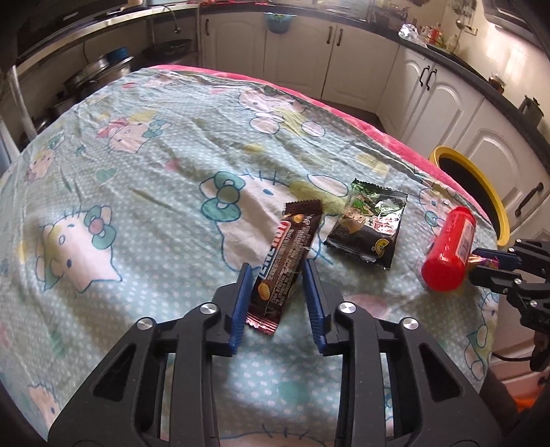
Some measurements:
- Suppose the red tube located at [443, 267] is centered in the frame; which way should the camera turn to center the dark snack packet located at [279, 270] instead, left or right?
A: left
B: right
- A: left
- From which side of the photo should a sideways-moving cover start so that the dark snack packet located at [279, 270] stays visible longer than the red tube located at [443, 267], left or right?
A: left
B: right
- B: right
